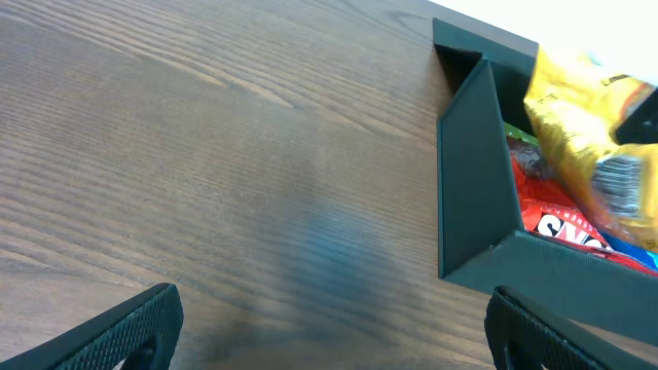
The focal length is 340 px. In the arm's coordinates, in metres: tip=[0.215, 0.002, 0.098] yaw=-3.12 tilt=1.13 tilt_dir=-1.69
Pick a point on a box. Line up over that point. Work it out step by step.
Box: pixel (590, 289)
Spot straight below the gripper: (272, 366)
Gap right in the picture ≈ 0.193 m
Gap up in the picture ≈ 0.046 m
Picture right, in the arm's axes = (cos(yaw), sin(yaw)) = (cos(-3.12), sin(-3.12)) = (-1.000, -0.022)
Picture up, in the arm's axes = (-sin(yaw), cos(yaw)) = (0.022, -1.000)
Move = gap right × picture right + gap up × picture up = 0.193 × (-1.000, -0.022) + 0.046 × (0.022, -1.000) = (-0.192, -0.050) m
Target = tip + move = (0.215, 0.002) + (-0.192, -0.050) = (0.023, -0.048) m
Length of the move = √((-0.192)² + (-0.050)²) = 0.198 m
Lined up already (within 0.02 m)? 0.198 ≥ 0.02, so no
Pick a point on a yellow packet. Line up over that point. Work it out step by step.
Yellow packet: pixel (581, 101)
Spot straight below the gripper: (272, 366)
Gap right in the picture ≈ 0.160 m
Gap up in the picture ≈ 0.138 m
Picture right, in the arm's axes = (cos(yaw), sin(yaw)) = (cos(-3.12), sin(-3.12)) = (-1.000, -0.022)
Picture up, in the arm's axes = (-sin(yaw), cos(yaw)) = (0.022, -1.000)
Move = gap right × picture right + gap up × picture up = 0.160 × (-1.000, -0.022) + 0.138 × (0.022, -1.000) = (-0.157, -0.142) m
Target = tip + move = (0.215, 0.002) + (-0.157, -0.142) = (0.058, -0.140) m
Length of the move = √((-0.157)² + (-0.142)²) = 0.212 m
Lined up already (within 0.02 m)? 0.212 ≥ 0.02, so no
